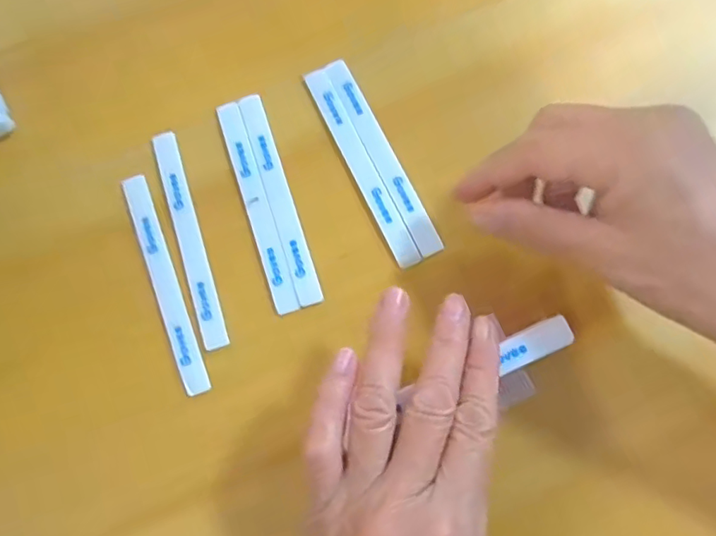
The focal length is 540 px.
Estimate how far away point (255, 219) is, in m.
0.281
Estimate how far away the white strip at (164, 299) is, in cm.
27.6
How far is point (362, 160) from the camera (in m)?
0.284
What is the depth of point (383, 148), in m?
0.285
